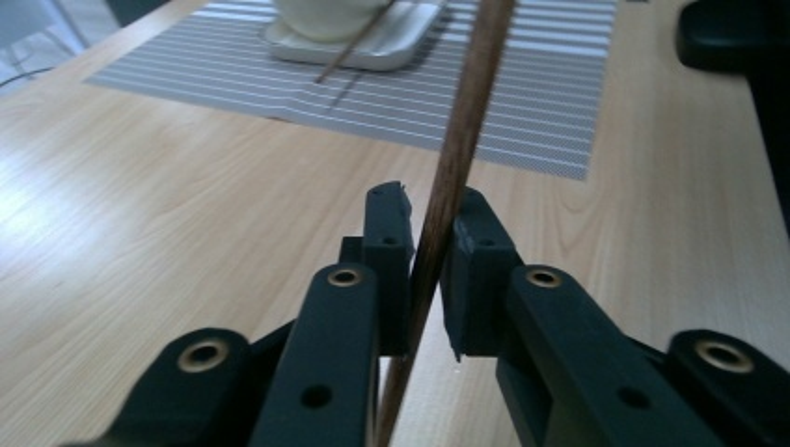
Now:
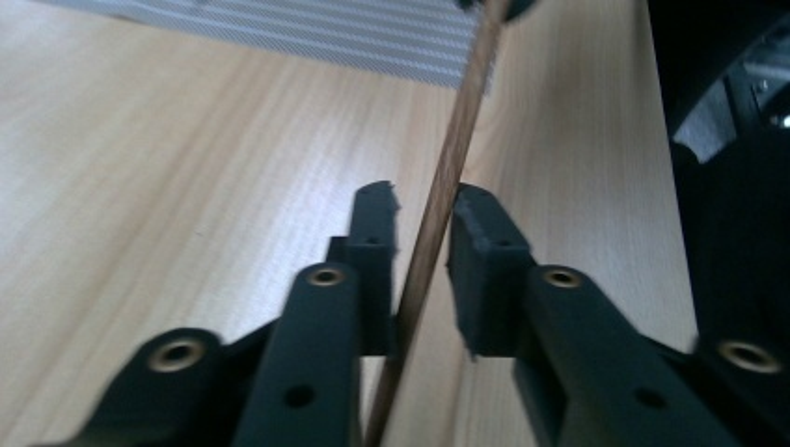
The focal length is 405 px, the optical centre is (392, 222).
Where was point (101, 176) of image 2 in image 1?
[255, 241]
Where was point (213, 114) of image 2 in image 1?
[341, 194]
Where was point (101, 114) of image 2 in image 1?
[257, 193]
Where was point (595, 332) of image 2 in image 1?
on the gripper
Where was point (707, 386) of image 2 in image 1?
on the gripper
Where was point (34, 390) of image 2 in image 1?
hidden
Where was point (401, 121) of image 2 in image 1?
[502, 203]
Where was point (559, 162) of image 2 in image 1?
[660, 245]
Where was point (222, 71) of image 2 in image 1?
[349, 159]
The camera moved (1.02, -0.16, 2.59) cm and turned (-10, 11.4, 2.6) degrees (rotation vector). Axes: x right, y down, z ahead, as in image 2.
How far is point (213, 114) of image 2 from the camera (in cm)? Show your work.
Same point in image 1: (341, 194)
Lens distortion: small
Without the rotation = (341, 194) rotated by (10, -11.4, -2.6) degrees = (250, 123)
Shift in x = 250 − 213 = 37 px
Pixels from centre = 250 − 392 = -142 px
Depth = (focal length × move right − pixels from centre × move ahead) / shift = (405 × 1.02 − (-142) × 2.59) / 37 = (413.1 − (-367.78)) / 37 = 780.88 / 37 = 21.1 cm
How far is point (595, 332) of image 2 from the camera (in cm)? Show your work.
Same point in image 1: it moves with the camera, so can't triangulate
Estimated depth ≈ 6.1 cm
